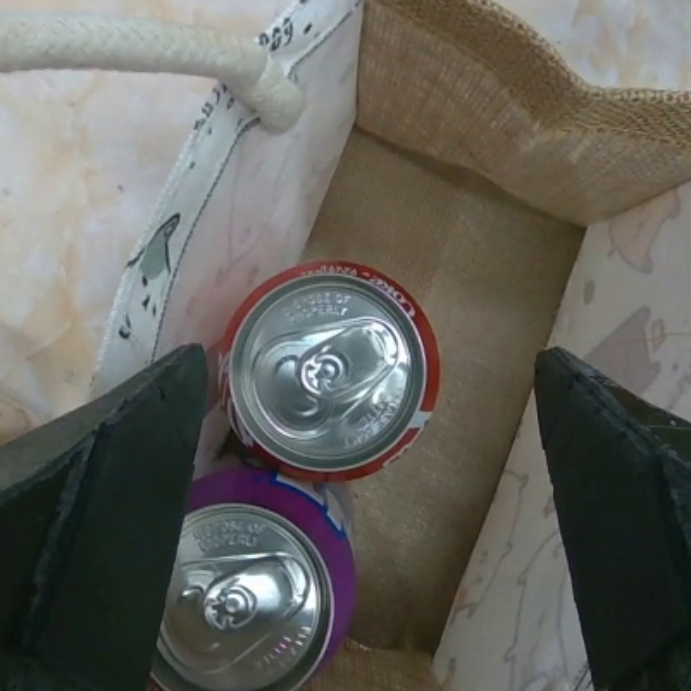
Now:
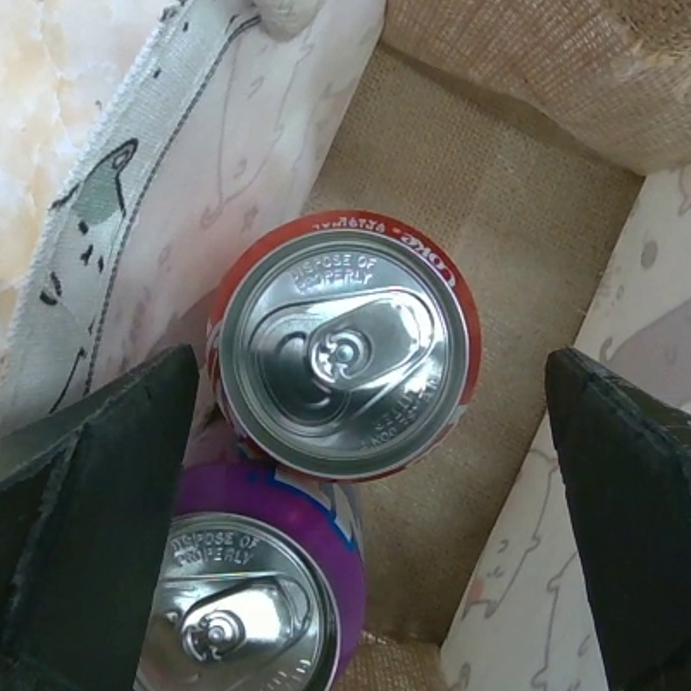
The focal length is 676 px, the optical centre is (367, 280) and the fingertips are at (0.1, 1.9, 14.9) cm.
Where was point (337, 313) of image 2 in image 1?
[321, 339]
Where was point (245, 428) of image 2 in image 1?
[251, 434]
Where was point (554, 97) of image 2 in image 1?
[493, 165]
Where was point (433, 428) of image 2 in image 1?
[401, 428]
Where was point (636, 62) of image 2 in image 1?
[537, 136]
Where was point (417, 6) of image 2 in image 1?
[380, 98]
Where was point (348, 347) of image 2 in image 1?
[331, 365]
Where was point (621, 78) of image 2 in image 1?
[533, 148]
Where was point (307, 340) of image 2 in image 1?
[298, 361]
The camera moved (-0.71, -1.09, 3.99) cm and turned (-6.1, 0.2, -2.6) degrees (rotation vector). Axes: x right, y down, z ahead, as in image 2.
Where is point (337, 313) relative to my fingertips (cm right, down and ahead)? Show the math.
Match in image 1: (321, 339)
Lens distortion: small
Without the rotation = (321, 339) rotated by (6.1, -0.2, 2.6) degrees = (318, 265)
Shift in y = 265 − 313 = -48 px
Pixels from centre = 265 − 280 = -15 px
Depth = (focal length × move down − pixels from centre × move ahead) ÷ shift = (676 × (-1.09) − (-15) × 3.99) ÷ (-48) = (-736.84 − (-59.85)) ÷ (-48) = -676.99 ÷ (-48) = 14.1 cm
Right of the camera = (x − centre x) × depth ÷ focal length = (337 − 367) × 14.1 ÷ 676 = -0.6 cm
Down from the camera = (y − centre y) × depth ÷ focal length = (313 − 280) × 14.1 ÷ 676 = 0.7 cm
Offset = (right, down, depth) − fingertips = (-0.6, 0.7, 14.1) − (0.1, 1.9, 14.9) = (-0.7, -1.2, -0.8) cm
Between the fingers? maybe
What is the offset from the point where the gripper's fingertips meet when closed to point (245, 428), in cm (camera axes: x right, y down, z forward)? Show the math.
Match in image 1: (251, 434)
Lens distortion: small
Without the rotation = (251, 434) rotated by (6.1, -0.2, 2.6) degrees = (246, 355)
Shift in y = 355 − 428 = -73 px
Pixels from centre = 355 − 280 = 75 px
Depth = (focal length × move down − pixels from centre × move ahead) ÷ shift = (676 × (-1.09) − 75 × 3.99) ÷ (-73) = (-736.84 − 299.25) ÷ (-73) = -1036.09 ÷ (-73) = 14.2 cm
Right of the camera = (x − centre x) × depth ÷ focal length = (245 − 367) × 14.2 ÷ 676 = -2.6 cm
Down from the camera = (y − centre y) × depth ÷ focal length = (428 − 280) × 14.2 ÷ 676 = 3.1 cm
Offset = (right, down, depth) − fingertips = (-2.6, 3.1, 14.2) − (0.1, 1.9, 14.9) = (-2.7, 1.2, -0.7) cm
Between the fingers? maybe
